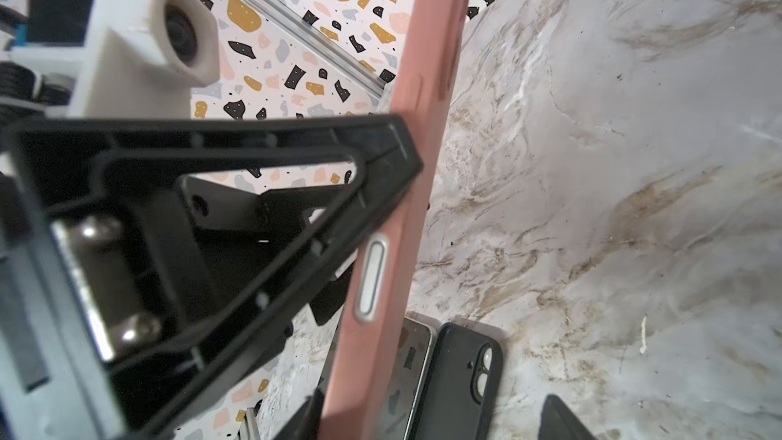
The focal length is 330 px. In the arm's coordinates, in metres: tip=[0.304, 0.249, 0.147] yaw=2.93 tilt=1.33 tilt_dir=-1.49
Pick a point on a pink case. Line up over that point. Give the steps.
Pink case: at (416, 189)
Going straight down, the gripper lands at: (428, 413)
Gap right in the picture ≈ 0.033 m (measured parallel to the ground, though from here the point appears left of the landing spot)
Gap up in the picture ≈ 0.038 m
Picture right, in the arm's axes = (cos(yaw), sin(yaw)) = (cos(2.93), sin(2.93)) = (-0.978, 0.210)
Picture up, in the arm's axes = (-sin(yaw), cos(yaw)) = (-0.210, -0.978)
Move = gap right · picture right + gap up · picture up = 0.033 · (-0.978, 0.210) + 0.038 · (-0.210, -0.978) = (-0.040, -0.030) m
New position = tip + move = (0.304, 0.249) + (-0.040, -0.030) = (0.264, 0.219) m
Distance to move = √((-0.040)² + (-0.030)²) = 0.050 m
Lined up before the move (within 0.02 m)? 0.050 ≥ 0.02, so no
